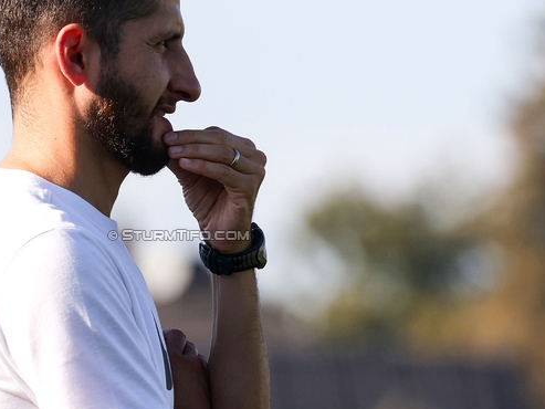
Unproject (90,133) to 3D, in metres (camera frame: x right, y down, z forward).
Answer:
(-0.36, -0.14, 2.59)

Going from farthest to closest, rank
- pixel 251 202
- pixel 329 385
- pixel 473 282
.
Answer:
pixel 473 282 → pixel 329 385 → pixel 251 202

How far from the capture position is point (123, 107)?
258 cm

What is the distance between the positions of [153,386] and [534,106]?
43061 mm

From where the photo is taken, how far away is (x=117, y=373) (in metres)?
2.25

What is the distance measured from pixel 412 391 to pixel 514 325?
39.8ft

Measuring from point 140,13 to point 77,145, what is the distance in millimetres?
286

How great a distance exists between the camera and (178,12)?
8.80ft

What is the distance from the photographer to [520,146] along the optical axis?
44.7 metres

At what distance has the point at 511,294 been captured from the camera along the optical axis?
147 feet

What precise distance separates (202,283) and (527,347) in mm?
10450

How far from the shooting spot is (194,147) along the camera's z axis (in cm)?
268

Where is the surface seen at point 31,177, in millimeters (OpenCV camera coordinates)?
(-460, -52, 2515)

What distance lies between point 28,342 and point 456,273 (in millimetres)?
79372

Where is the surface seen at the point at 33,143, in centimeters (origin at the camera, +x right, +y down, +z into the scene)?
(-47, -12, 261)

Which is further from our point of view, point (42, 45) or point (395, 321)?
point (395, 321)

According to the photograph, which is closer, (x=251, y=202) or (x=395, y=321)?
(x=251, y=202)

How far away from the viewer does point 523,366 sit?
129 ft

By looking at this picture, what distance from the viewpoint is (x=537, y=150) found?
44.5m

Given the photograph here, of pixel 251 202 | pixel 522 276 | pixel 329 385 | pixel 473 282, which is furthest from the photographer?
pixel 473 282

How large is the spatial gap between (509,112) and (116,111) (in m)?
42.9

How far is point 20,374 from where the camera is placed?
7.50 ft
